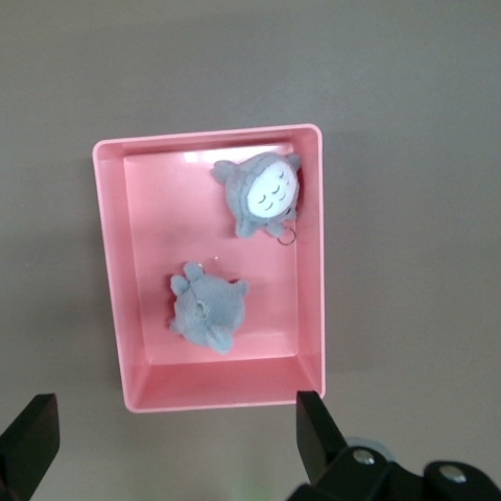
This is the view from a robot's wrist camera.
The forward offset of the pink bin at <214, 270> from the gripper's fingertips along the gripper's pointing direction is 39cm.
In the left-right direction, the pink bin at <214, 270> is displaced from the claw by 3cm to the right.
